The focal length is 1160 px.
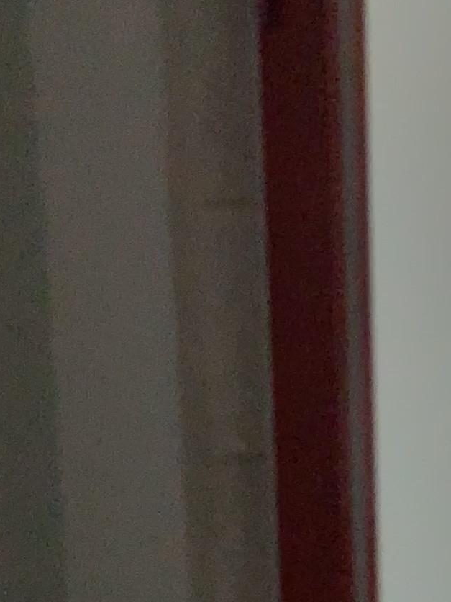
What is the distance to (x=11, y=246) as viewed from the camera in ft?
5.70

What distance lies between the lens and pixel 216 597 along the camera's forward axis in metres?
1.47

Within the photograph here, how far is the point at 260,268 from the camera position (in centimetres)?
139

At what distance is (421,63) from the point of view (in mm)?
1701

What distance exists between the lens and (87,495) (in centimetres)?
175

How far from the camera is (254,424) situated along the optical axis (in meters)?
1.41

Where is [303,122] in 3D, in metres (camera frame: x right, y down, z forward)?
(0.09, -0.20, 1.33)

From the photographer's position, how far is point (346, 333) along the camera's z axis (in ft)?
4.19

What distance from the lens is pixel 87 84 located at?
1.63 meters

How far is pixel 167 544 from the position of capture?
153 centimetres
